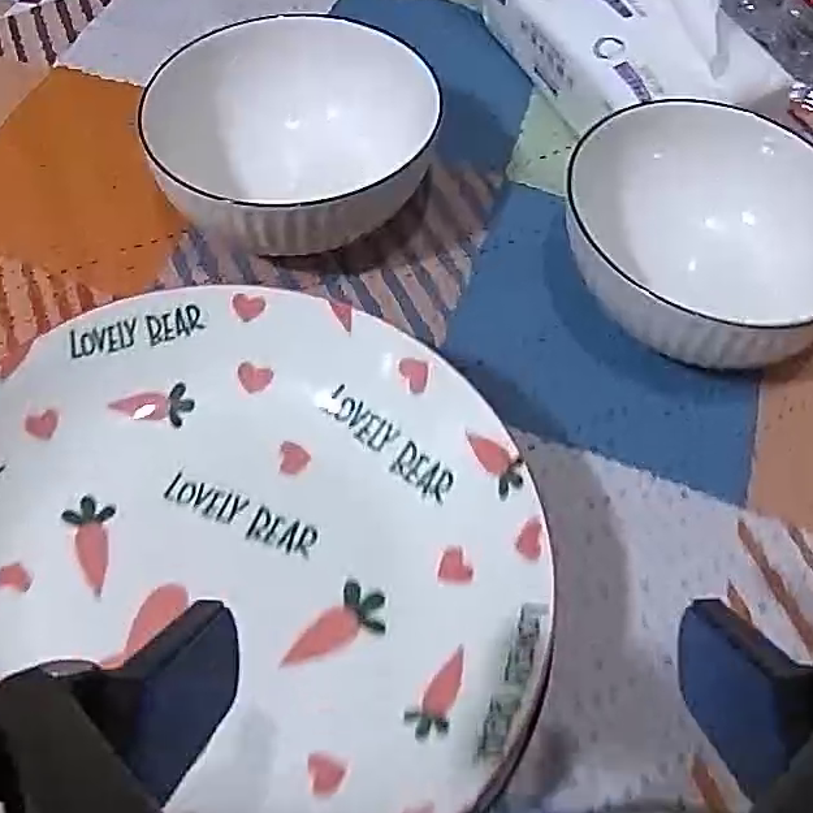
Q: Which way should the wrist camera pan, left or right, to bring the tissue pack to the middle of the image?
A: Right.
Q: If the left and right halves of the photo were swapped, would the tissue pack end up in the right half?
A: No.
